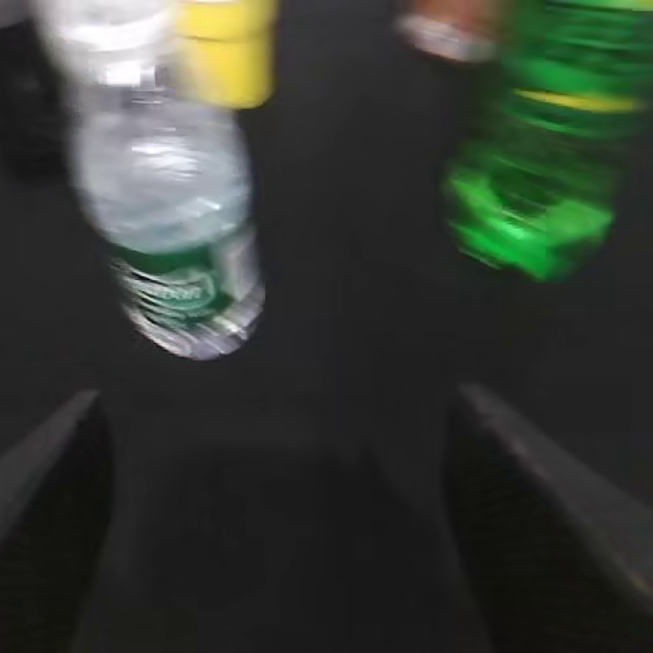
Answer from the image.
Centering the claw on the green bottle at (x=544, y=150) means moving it 0.11 m right and 0.02 m up.
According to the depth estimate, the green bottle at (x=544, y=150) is 0.26 m from the camera.
